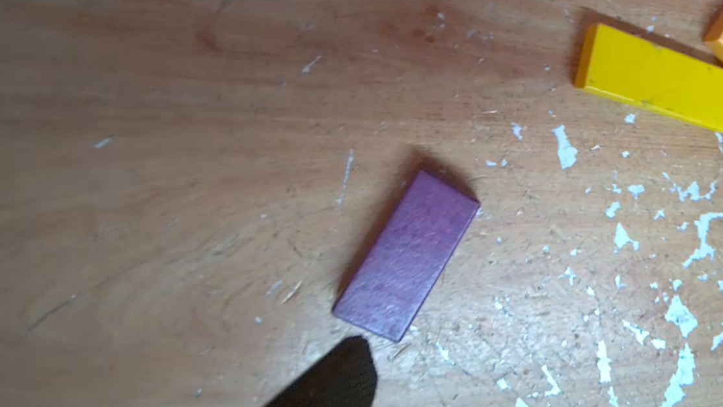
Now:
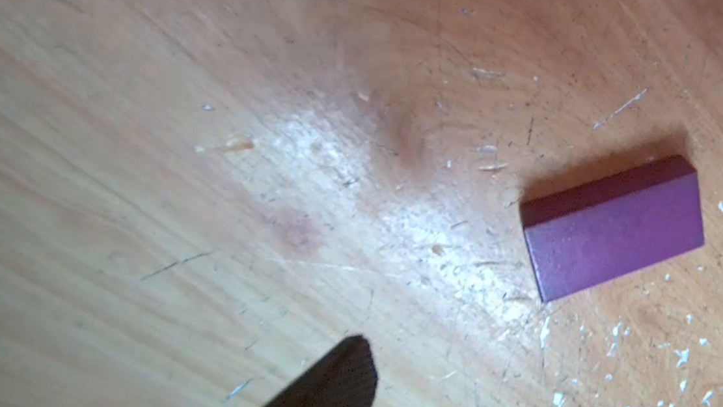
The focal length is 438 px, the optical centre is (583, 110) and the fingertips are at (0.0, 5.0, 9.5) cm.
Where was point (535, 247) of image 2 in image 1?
[353, 315]
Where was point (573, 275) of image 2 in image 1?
[413, 303]
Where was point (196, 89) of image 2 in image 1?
out of view
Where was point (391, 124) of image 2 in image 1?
[190, 333]
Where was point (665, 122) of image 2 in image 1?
[389, 154]
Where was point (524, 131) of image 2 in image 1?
[290, 252]
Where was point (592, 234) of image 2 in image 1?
[385, 271]
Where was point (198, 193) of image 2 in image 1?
out of view
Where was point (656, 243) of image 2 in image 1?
[441, 234]
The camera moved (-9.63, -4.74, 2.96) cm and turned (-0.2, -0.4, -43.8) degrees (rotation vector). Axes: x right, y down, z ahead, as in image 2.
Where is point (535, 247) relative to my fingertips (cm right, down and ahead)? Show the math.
In image 1: (353, 315)
Lens distortion: small
With the camera's turn undone = (353, 315) rotated by (0.2, 0.4, 43.8) degrees = (280, 99)
Parallax in x = 280 - 535 = -255 px
Pixels from centre = 280 - 583 = -303 px
Depth = (focal length * move right - pixels from centre * move ahead) / parallax = (438 * (-9.63) - (-303) * 2.96) / (-255) = (-4217.94 - (-896.88)) / (-255) = -3321.06 / (-255) = 13.0 cm
Right of the camera: about -1.4 cm
Down from the camera: about 3.8 cm
Offset = (right, down, depth) - fingertips = (-1.4, 3.8, 13.0) - (0.0, 5.0, 9.5) = (-1.4, -1.2, 3.5) cm
Between the fingers? no
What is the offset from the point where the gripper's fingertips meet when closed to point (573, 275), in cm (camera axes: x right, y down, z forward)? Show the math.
In image 1: (413, 303)
Lens distortion: small
With the camera's turn undone = (413, 303) rotated by (0.2, 0.4, 43.8) degrees = (331, 131)
Parallax in x = 331 - 573 = -242 px
Pixels from centre = 331 - 583 = -252 px
Depth = (focal length * move right - pixels from centre * move ahead) / parallax = (438 * (-9.63) - (-252) * 2.96) / (-242) = (-4217.94 - (-745.92)) / (-242) = -3472.02 / (-242) = 14.3 cm
Right of the camera: about -0.3 cm
Down from the camera: about 5.1 cm
Offset = (right, down, depth) - fingertips = (-0.3, 5.1, 14.3) - (0.0, 5.0, 9.5) = (-0.3, 0.1, 4.8) cm
Between the fingers? no
